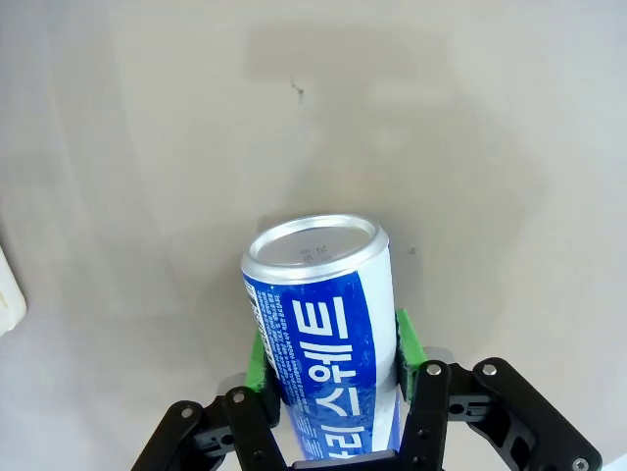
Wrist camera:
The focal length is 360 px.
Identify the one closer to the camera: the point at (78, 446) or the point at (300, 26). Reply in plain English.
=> Should be the point at (300, 26).
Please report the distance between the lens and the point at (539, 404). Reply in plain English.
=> The depth is 0.078 metres.
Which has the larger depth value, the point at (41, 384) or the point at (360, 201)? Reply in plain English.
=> Farther: the point at (41, 384)
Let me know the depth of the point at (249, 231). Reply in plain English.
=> Looks like 0.146 metres.
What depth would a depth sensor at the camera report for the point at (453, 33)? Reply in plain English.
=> Around 0.116 metres.
